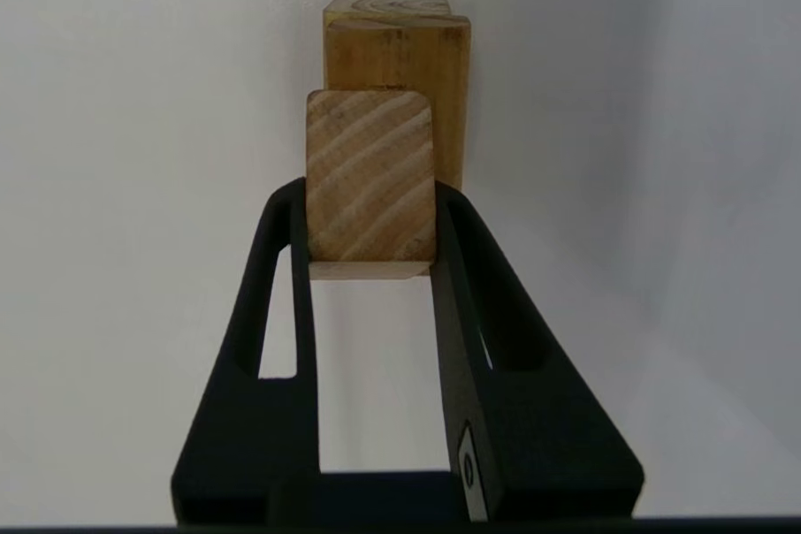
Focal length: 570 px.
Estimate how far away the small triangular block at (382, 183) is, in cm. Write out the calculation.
Actual size ≈ 2.4 cm
Edge pixels: (306, 183), (434, 183)
Size in pixels = 434 - 306 = 128 px
Distance = focal length × actual size / size in pixels = 570 × 2.4 / 128 = 10.7 cm
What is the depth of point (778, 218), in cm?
16.5
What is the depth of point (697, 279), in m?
0.178
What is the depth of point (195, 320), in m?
0.216
